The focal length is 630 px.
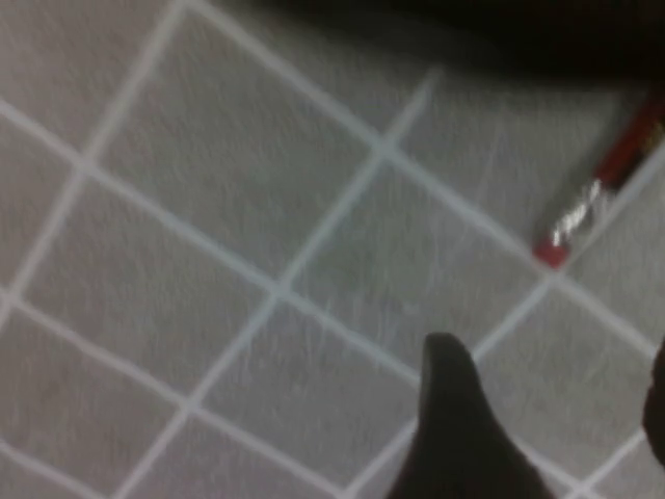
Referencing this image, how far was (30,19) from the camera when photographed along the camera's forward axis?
13.3cm

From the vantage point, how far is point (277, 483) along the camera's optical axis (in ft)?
0.575

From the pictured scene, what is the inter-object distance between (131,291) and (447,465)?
10.5 cm

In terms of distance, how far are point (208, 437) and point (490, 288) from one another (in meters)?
0.084

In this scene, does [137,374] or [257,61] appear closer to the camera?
[257,61]

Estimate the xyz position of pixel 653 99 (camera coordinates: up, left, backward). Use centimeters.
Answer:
(3.4, -7.2, -13.8)

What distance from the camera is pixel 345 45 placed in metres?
0.135

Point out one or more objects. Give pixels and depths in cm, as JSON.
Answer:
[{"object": "thin dark-red pen", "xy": [608, 177], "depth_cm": 14.4}]

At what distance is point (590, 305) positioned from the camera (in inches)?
6.08

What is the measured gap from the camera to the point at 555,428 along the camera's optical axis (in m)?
0.167

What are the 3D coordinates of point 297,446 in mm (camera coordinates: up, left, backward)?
(-52, 7, -171)

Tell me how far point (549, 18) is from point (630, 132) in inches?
1.24

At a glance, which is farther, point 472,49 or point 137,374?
point 137,374

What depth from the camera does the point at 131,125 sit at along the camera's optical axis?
14.1 cm

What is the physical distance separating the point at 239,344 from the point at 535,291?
75 mm

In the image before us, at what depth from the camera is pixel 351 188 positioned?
14.6 cm

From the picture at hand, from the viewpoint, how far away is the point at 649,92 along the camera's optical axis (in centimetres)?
13.8
